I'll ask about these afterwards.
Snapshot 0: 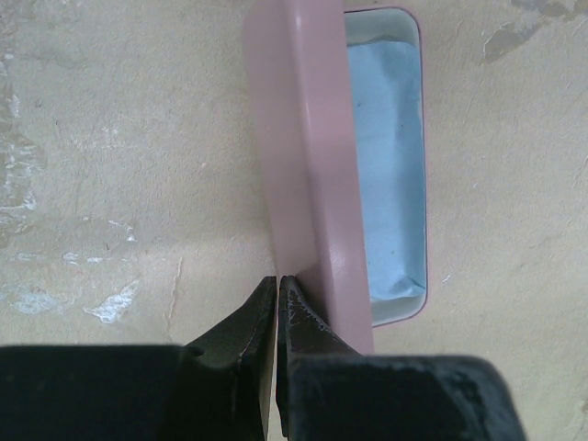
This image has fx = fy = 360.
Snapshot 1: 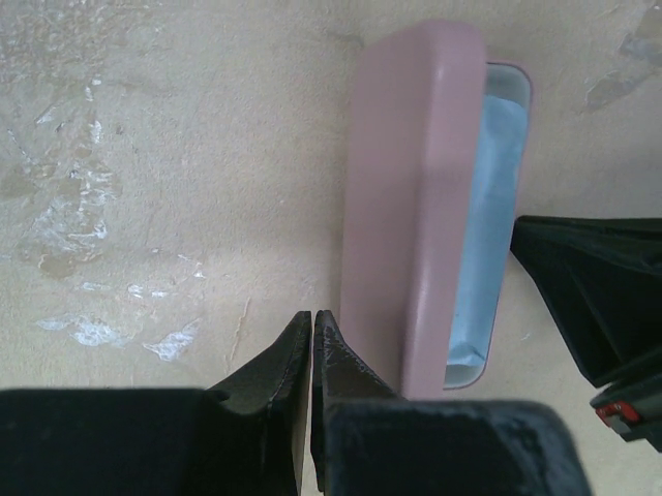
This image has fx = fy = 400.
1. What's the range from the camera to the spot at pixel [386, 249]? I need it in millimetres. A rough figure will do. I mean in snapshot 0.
Depth: 201 mm.
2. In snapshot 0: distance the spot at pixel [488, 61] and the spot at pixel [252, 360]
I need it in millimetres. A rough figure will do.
roughly 195 mm
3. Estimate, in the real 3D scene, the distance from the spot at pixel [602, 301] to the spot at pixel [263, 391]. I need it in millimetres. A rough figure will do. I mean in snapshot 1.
They're about 147 mm apart.
